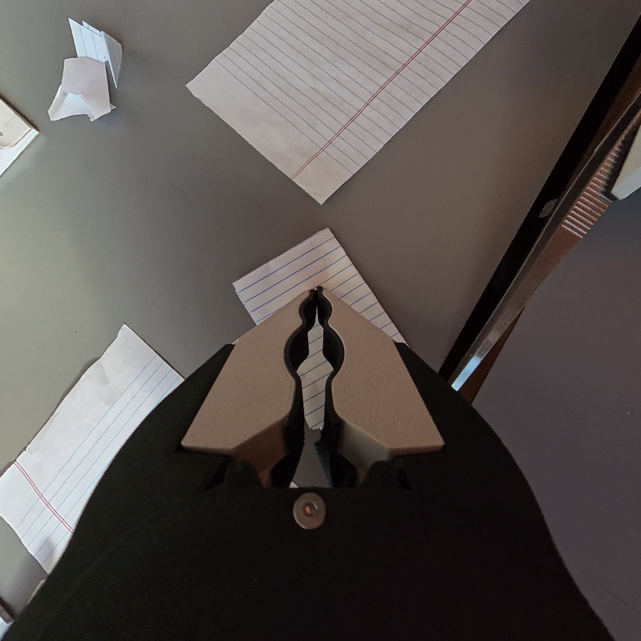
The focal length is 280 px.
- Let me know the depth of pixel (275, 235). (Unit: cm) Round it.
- 16 centimetres
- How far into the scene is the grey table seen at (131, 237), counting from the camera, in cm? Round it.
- 17 centimetres
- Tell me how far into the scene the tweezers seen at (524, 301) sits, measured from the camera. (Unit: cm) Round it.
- 13 centimetres
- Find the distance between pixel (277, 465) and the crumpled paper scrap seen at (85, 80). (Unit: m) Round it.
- 0.28 metres
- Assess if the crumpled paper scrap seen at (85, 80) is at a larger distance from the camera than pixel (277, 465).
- Yes
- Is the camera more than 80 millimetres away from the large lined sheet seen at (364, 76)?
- Yes
